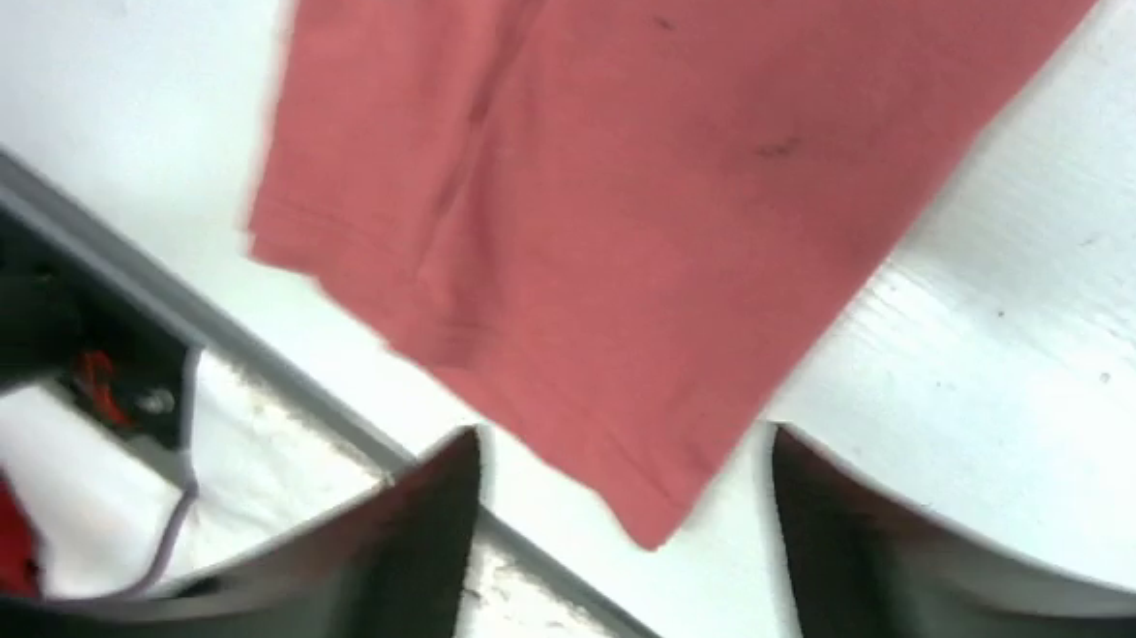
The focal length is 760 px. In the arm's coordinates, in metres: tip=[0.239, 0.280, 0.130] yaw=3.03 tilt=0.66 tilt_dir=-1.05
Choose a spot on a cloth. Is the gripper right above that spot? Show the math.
Cloth: at (616, 115)
Going straight down, the gripper lands at: (775, 276)
Offset right in the image ≈ -0.056 m
Offset up in the image ≈ 0.048 m
Image right, in the arm's axes = (cos(yaw), sin(yaw)) = (cos(3.03), sin(3.03)) = (-0.994, 0.111)
Image up, in the arm's axes = (-sin(yaw), cos(yaw)) = (-0.111, -0.994)
Move = offset right × image right + offset up × image up = -0.056 × (-0.994, 0.111) + 0.048 × (-0.111, -0.994) = (0.050, -0.054) m
New position = tip + move = (0.239, 0.280) + (0.050, -0.054) = (0.289, 0.226) m
Distance to move = √(0.050² + (-0.054)²) = 0.074 m
Lined up (within 0.02 m)? 0.074 ≥ 0.02, so no
